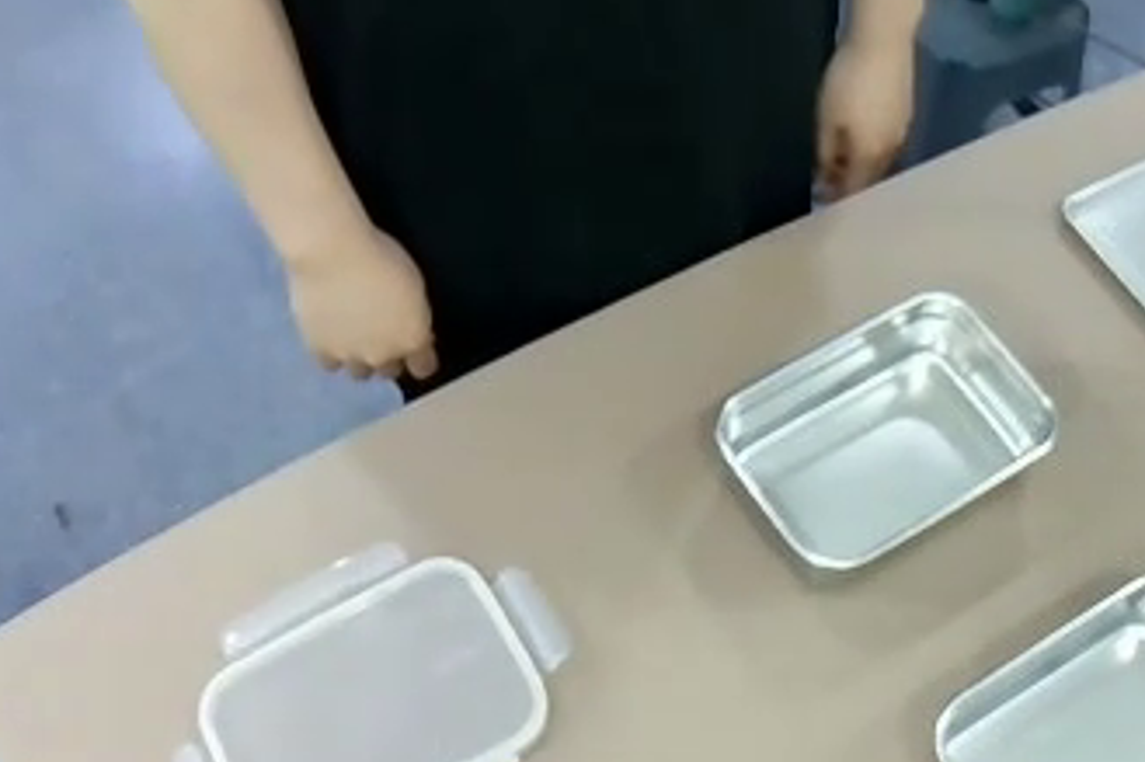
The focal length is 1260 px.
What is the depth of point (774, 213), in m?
0.91
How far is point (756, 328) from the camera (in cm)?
81.2
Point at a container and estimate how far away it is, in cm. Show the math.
Location: (913, 415)
Opposite edges: (761, 506), (1006, 354)
Apparent size = √((1006 − 761)² + (506 − 354)²) = 288 px
True size ≈ 17.8 cm
Distance from the camera = focal length × true size ÷ apparent size = 1260 × 17.8 ÷ 288 = 77.9 cm
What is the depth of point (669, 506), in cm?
75.5
